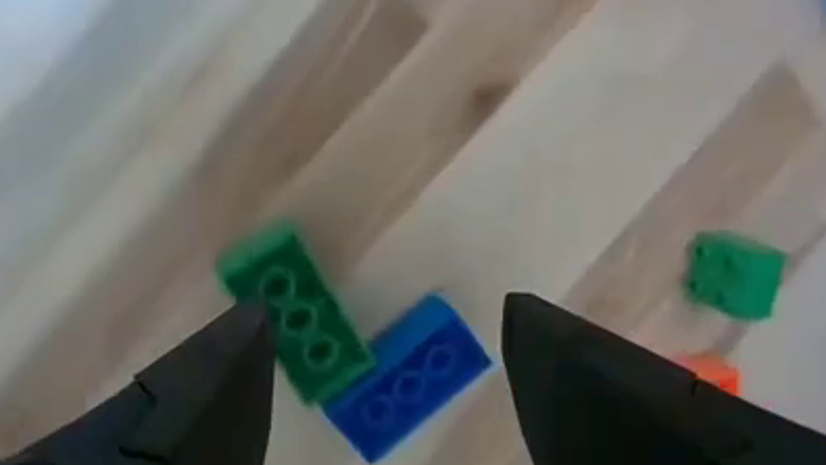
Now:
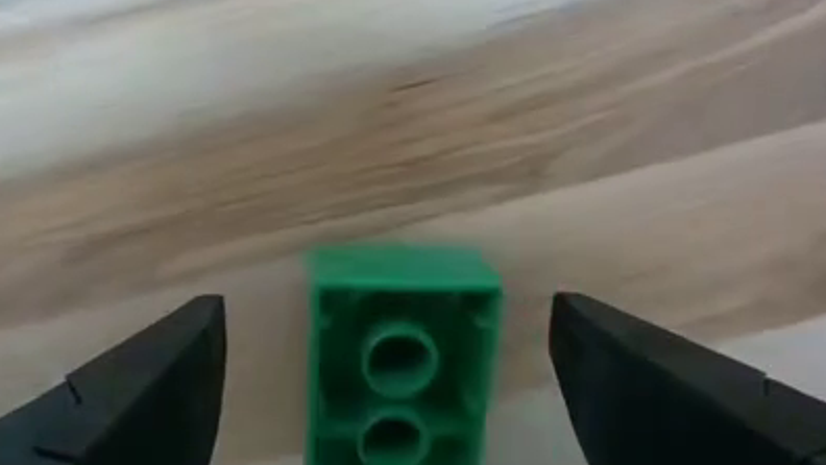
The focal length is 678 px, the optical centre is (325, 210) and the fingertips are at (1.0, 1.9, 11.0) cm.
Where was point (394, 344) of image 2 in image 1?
[271, 281]
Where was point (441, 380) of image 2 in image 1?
[302, 282]
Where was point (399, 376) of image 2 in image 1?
[282, 294]
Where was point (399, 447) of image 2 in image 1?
[304, 322]
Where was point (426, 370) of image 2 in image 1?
[291, 286]
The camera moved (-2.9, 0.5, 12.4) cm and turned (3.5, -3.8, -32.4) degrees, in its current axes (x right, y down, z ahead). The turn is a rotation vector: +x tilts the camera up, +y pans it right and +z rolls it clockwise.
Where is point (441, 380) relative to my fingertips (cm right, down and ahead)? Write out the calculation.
Match in image 1: (302, 282)
Lens distortion: small
Corrected for the turn = (302, 282) rotated by (-3.5, 3.8, 32.4) degrees = (298, 311)
Shift in x = 298 - 441 = -143 px
Pixels from centre = 298 - 325 = -27 px
Depth = (focal length · move right - pixels from centre · move ahead) / shift = (678 · (-2.9) - (-27) · 12.4) / (-143) = (-1966.2 - (-334.8)) / (-143) = -1631.4 / (-143) = 11.4 cm
Right of the camera = (x - centre x) · depth / focal length = (441 - 325) · 11.4 / 678 = 2.0 cm
Down from the camera = (y - centre y) · depth / focal length = (380 - 210) · 11.4 / 678 = 2.9 cm
Offset = (right, down, depth) - fingertips = (2.0, 2.9, 11.4) - (1.0, 1.9, 11.0) = (1.0, 1.0, 0.4) cm
Between the fingers? maybe
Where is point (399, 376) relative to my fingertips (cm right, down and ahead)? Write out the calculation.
Match in image 1: (282, 294)
Lens distortion: small
Corrected for the turn = (282, 294) rotated by (-3.5, 3.8, 32.4) degrees = (275, 310)
Shift in x = 275 - 399 = -124 px
Pixels from centre = 275 - 325 = -50 px
Depth = (focal length · move right - pixels from centre · move ahead) / shift = (678 · (-2.9) - (-50) · 12.4) / (-124) = (-1966.2 - (-620)) / (-124) = -1346.2 / (-124) = 10.9 cm
Right of the camera = (x - centre x) · depth / focal length = (399 - 325) · 10.9 / 678 = 1.2 cm
Down from the camera = (y - centre y) · depth / focal length = (376 - 210) · 10.9 / 678 = 2.7 cm
Offset = (right, down, depth) - fingertips = (1.2, 2.7, 10.9) - (1.0, 1.9, 11.0) = (0.2, 0.8, -0.1) cm
Between the fingers? yes
